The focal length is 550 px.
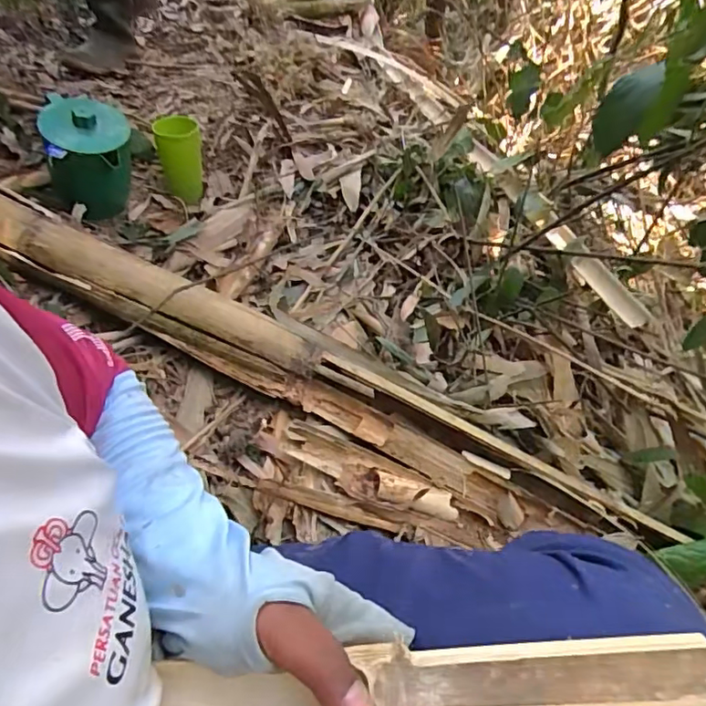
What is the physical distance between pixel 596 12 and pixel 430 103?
1.128 metres

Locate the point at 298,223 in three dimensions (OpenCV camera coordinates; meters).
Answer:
(-0.098, -0.234, 0.997)

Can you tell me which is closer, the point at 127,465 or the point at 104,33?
the point at 127,465

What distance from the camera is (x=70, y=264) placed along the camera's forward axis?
79.3cm

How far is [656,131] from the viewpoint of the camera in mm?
787

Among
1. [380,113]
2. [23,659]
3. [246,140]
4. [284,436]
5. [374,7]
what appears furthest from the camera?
[374,7]

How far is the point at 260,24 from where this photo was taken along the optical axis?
72.46 inches

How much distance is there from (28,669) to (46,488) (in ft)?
0.219

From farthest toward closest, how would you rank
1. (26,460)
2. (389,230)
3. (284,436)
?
(389,230) → (284,436) → (26,460)

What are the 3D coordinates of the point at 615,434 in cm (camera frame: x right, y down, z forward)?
(44.1, 13.7, 92.5)

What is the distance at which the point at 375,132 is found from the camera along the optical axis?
1316mm

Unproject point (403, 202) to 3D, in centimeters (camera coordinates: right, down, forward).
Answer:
(9.7, -28.6, 105.0)

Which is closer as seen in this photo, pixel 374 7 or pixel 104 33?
pixel 104 33

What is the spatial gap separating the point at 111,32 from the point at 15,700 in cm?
177.1

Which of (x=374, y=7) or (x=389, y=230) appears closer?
(x=389, y=230)

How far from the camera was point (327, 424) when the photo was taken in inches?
29.25

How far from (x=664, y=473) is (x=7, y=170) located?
1.276 m

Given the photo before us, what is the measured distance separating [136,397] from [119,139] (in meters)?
0.669

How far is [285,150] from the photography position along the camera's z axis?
44.46 inches

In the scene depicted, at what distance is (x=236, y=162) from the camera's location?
1114 mm

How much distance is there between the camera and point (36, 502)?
22.3cm

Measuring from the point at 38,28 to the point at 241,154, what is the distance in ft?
3.194

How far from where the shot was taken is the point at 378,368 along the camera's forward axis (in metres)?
0.768
